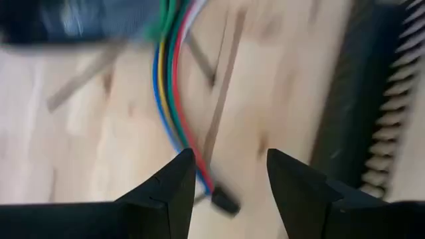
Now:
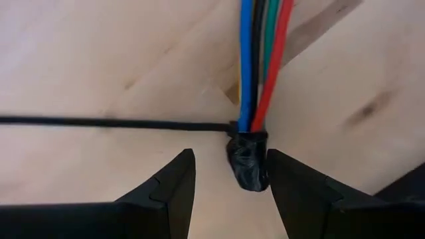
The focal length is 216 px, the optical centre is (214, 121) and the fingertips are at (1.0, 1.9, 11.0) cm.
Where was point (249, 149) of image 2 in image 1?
[219, 195]
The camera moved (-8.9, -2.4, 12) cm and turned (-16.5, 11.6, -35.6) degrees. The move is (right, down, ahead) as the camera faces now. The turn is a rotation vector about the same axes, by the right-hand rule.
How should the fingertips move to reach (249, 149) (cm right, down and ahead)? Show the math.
In image 1: (219, 195)
Lens distortion: small
With the camera's turn undone = (219, 195) rotated by (16.5, -11.6, 35.6) degrees = (153, 111)
Parallax in x = 153 - 249 = -96 px
Pixels from centre = 153 - 214 = -61 px
Depth = (focal length * move right - pixels from centre * move ahead) / parallax = (216 * (-8.9) - (-61) * 12) / (-96) = (-1922.4 - (-732)) / (-96) = -1190.4 / (-96) = 12.4 cm
Right of the camera = (x - centre x) * depth / focal length = (249 - 214) * 12.4 / 216 = 2.0 cm
Down from the camera = (y - centre y) * depth / focal length = (149 - 121) * 12.4 / 216 = 1.6 cm
From the fingertips = (right, down, depth) - fingertips = (2.0, 1.6, 12.4) - (1.0, 1.9, 11.0) = (1.0, -0.3, 1.4) cm
Between the fingers? maybe
